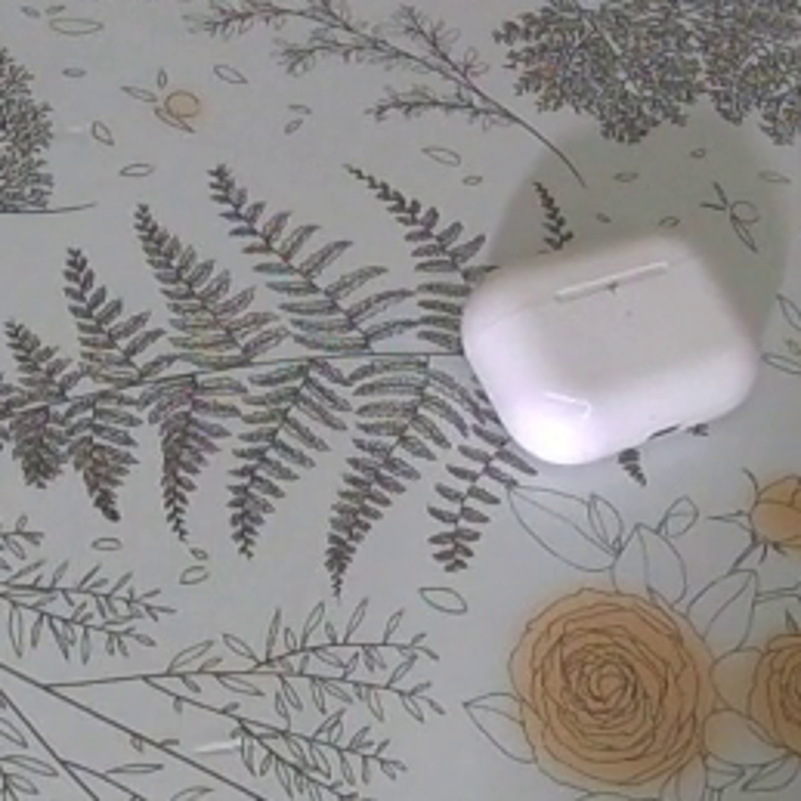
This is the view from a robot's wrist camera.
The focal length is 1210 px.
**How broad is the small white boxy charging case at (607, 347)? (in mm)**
Approximately 55mm

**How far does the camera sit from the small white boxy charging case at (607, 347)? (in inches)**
Approximately 9.4in

